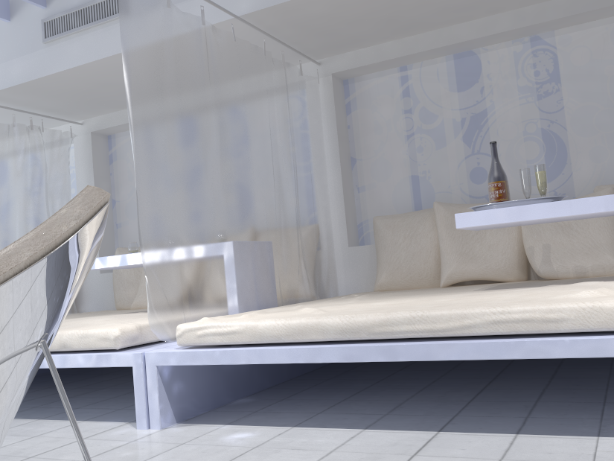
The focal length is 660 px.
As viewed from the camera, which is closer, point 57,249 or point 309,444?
point 57,249

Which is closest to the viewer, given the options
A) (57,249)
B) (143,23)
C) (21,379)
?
(57,249)

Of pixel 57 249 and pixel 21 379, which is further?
pixel 21 379

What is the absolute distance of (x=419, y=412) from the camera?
8.14 feet

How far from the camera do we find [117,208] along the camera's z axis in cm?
554

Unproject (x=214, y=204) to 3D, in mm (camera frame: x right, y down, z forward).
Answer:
(-451, -127, 3204)

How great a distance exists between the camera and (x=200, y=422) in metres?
2.62

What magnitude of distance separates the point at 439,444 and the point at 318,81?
116 inches

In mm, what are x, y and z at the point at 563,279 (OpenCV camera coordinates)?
(1348, 258, 3532)

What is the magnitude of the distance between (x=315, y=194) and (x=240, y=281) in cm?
113

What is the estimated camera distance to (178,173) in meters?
2.93

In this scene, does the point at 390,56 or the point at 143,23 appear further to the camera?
the point at 390,56

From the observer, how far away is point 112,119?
5.33m

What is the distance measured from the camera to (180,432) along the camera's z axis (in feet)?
8.13

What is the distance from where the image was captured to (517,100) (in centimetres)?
414

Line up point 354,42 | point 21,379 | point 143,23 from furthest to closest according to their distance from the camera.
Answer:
point 354,42 > point 143,23 > point 21,379

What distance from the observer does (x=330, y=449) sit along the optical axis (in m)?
2.07

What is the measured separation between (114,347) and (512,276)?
7.43 feet

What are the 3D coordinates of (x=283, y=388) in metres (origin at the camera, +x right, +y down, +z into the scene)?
(-0.11, 0.78, 3.26)

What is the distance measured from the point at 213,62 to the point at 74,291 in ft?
7.15

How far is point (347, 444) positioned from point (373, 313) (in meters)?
0.43

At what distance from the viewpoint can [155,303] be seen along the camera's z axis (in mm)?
2638

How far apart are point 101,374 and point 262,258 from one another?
165cm
